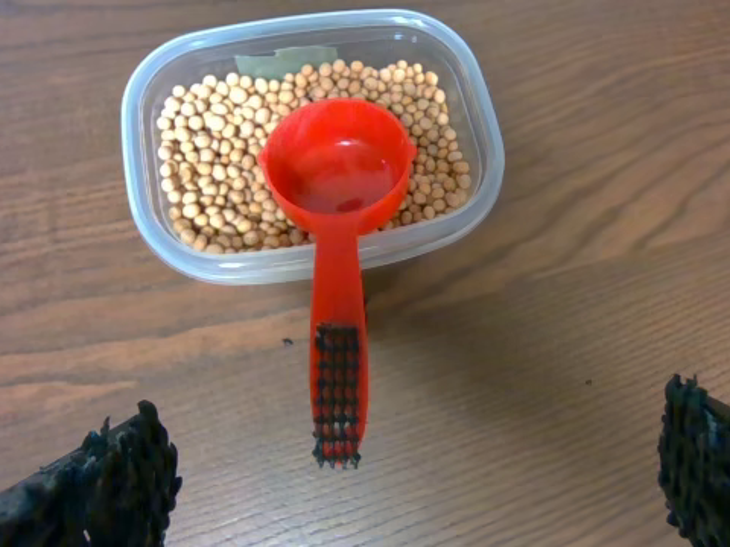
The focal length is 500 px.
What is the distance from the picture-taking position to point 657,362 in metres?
0.266

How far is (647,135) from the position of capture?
0.305 metres

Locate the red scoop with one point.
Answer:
(336, 167)

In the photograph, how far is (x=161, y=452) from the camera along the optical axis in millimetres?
96

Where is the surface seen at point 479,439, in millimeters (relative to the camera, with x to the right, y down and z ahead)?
(60, 87, 253)

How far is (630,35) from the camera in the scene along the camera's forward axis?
326 mm

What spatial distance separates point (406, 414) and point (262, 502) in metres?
0.082

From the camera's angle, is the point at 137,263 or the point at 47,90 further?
the point at 47,90

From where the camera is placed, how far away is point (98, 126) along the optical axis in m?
0.291

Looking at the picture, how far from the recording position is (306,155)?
0.235m

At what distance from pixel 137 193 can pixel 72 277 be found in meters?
0.095

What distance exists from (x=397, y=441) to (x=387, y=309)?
69 mm

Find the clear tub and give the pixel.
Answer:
[149, 107]

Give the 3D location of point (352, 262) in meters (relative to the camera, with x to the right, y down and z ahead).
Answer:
(-0.004, -0.004, 0.192)

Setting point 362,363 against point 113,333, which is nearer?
point 362,363

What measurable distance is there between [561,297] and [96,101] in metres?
0.291

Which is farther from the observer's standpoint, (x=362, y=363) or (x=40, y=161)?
(x=40, y=161)

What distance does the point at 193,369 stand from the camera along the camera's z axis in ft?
0.846

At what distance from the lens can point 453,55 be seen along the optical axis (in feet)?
0.761
